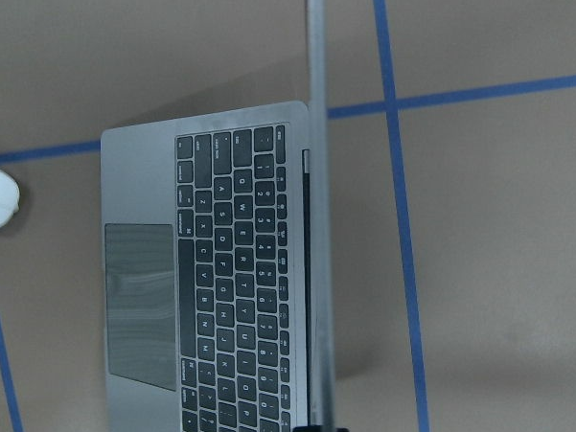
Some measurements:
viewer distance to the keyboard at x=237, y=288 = 30.5 centimeters
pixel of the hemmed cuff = Not found
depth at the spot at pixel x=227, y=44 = 39.1 centimeters
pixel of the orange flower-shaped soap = No orange flower-shaped soap visible
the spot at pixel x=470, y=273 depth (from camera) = 40.0 centimeters
